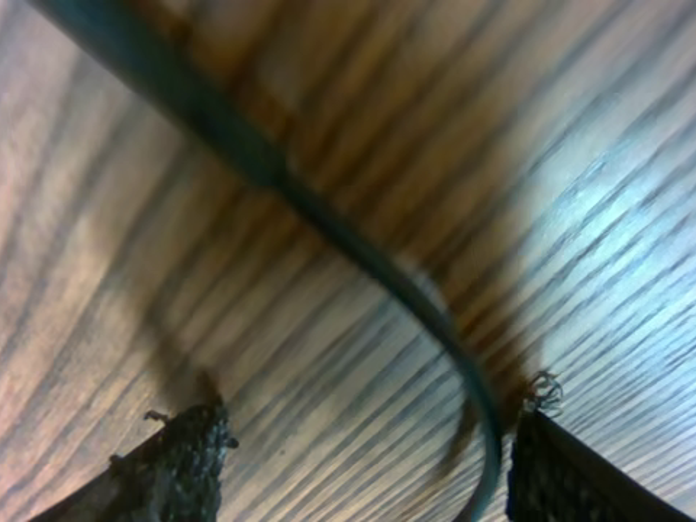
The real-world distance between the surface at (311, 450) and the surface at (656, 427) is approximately 73 millimeters.
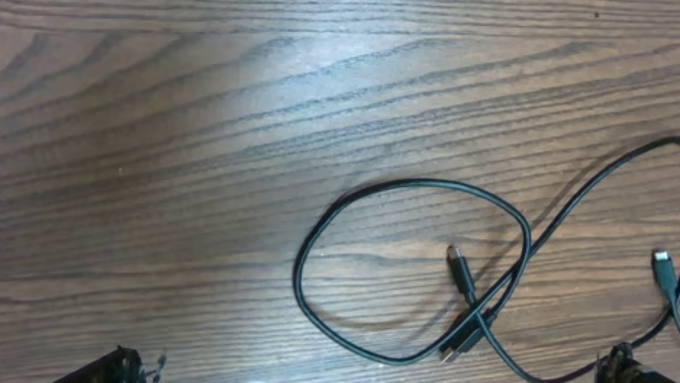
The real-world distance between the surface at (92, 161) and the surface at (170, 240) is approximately 55 millimeters.
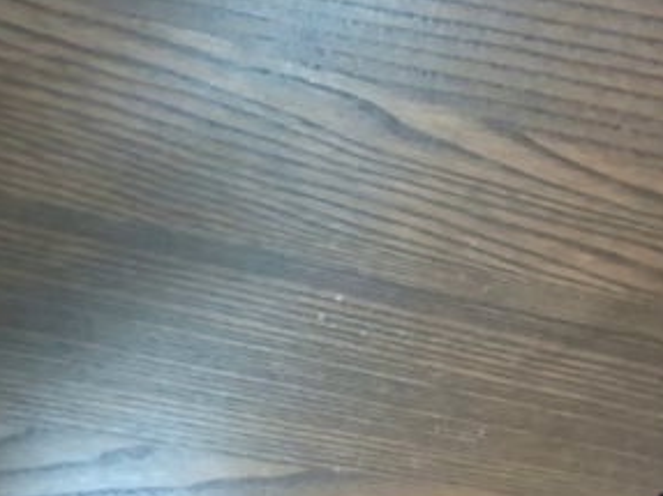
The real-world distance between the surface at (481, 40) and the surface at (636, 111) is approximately 77 millimeters.
